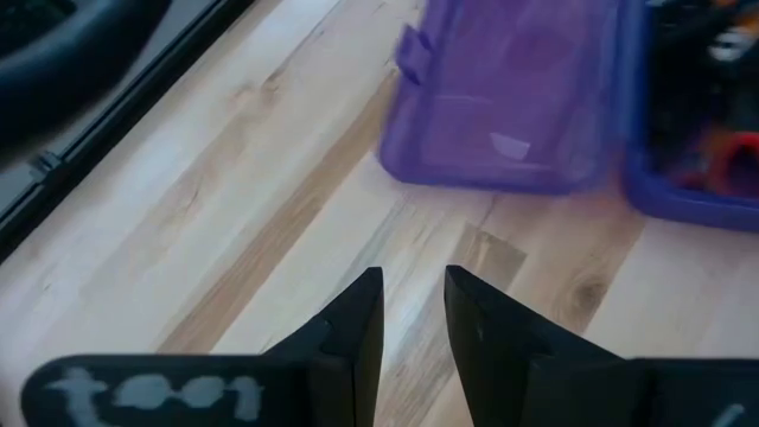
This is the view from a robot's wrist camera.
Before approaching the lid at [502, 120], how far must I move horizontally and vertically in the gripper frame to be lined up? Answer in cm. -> You'd move 7.0 cm to the right and 2.9 cm up.
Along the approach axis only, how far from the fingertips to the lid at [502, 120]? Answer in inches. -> About 6.6 in.
